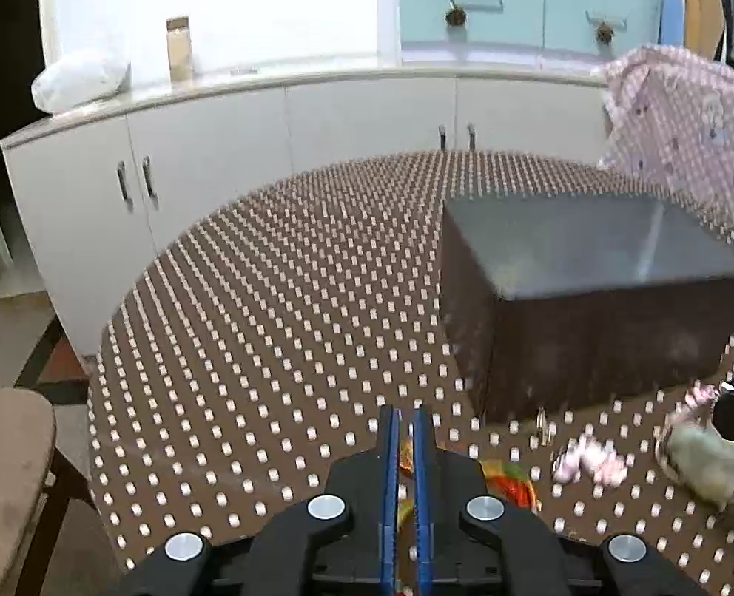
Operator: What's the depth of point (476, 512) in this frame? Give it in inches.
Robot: About 3.0 inches.
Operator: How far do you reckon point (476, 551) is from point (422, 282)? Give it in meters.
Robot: About 0.223 meters, straight-line.
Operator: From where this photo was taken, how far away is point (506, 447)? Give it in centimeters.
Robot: Close to 17.6 centimeters.
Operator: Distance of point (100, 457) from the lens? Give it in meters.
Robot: Estimated at 0.176 meters.
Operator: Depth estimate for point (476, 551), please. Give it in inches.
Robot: Around 2.7 inches.
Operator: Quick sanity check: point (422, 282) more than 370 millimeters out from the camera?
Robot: no
